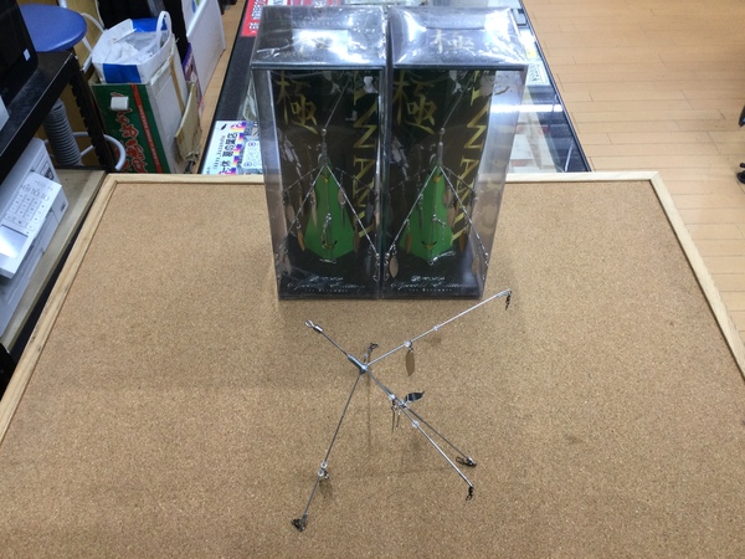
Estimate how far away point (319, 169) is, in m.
0.507
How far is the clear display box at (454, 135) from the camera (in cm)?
55.3
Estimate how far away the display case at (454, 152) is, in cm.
55.3
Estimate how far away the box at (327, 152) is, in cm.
55.2
